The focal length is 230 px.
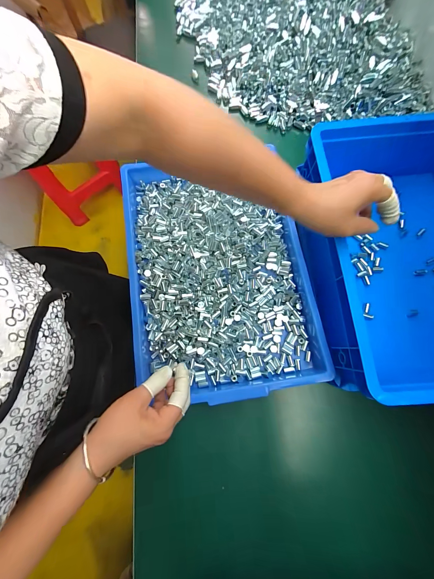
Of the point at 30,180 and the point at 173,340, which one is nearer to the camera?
the point at 173,340

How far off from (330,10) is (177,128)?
576 millimetres

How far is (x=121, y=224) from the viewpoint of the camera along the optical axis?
1.319m

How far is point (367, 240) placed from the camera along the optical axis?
16.45 inches

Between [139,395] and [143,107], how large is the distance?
0.278 metres

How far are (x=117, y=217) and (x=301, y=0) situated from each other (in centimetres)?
113.4

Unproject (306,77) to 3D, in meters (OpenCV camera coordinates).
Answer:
(0.187, -0.445, 0.486)

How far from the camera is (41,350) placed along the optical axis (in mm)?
160

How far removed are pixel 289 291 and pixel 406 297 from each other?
20.9 cm

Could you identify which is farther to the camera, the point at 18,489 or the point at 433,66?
the point at 433,66

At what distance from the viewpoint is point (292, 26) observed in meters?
0.487

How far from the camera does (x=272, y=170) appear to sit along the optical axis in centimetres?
23.2

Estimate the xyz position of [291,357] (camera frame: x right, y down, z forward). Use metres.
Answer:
(0.123, 0.112, 0.379)

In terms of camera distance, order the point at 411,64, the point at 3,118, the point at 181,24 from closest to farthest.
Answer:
the point at 3,118 → the point at 411,64 → the point at 181,24

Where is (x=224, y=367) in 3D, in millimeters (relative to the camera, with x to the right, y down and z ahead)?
(12, 125, 373)

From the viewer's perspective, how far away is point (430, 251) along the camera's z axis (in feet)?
1.365

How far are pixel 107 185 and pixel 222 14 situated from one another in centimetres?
94.2

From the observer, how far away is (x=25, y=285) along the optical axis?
16.8cm

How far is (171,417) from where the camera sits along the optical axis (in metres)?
0.256

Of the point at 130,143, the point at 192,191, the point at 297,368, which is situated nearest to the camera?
the point at 130,143

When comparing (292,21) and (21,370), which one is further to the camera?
(292,21)

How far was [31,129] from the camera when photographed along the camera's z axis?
14.6 centimetres

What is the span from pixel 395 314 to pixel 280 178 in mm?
328
